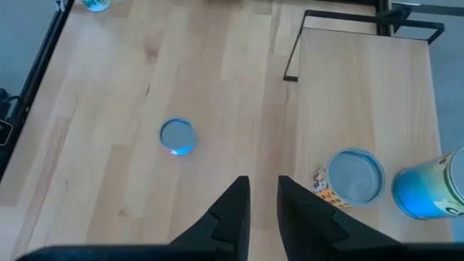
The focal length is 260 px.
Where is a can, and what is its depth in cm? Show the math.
Location: (348, 178)
Edges: (349, 148), (349, 206)
Size in pixels = 206 - 148 = 58 px
Actual size ≈ 6.4 cm
Distance from the camera = focal length × actual size / size in pixels = 260 × 6.4 / 58 = 28.7 cm
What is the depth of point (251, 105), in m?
0.539
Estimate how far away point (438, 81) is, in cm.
153.7
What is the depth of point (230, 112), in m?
0.534
